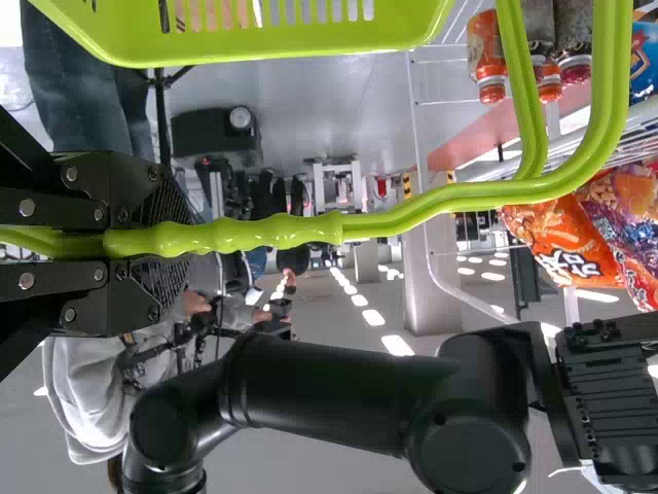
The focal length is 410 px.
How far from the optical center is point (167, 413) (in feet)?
1.11

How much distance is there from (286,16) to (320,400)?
300 mm

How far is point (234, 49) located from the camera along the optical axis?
1.058ft

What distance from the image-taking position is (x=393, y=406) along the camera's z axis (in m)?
0.28

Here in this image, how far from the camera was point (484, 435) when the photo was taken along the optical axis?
24.5cm

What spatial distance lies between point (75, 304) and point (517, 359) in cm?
28.7

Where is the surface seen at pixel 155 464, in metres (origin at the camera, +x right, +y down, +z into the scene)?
(-0.143, 0.183, 0.331)

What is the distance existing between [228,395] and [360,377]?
11.3 cm

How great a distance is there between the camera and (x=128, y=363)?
4.023ft

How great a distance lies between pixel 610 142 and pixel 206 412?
1.095 ft

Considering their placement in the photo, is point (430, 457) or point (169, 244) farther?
point (430, 457)

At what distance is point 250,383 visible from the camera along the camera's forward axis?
325mm

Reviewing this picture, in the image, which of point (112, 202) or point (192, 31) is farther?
point (192, 31)

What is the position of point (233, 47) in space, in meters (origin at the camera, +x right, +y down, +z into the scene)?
(-0.076, -0.157, 0.322)

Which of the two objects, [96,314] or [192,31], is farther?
[192,31]

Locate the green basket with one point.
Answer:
[258, 46]

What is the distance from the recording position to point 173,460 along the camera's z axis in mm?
330

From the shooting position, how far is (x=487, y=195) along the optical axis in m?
0.16
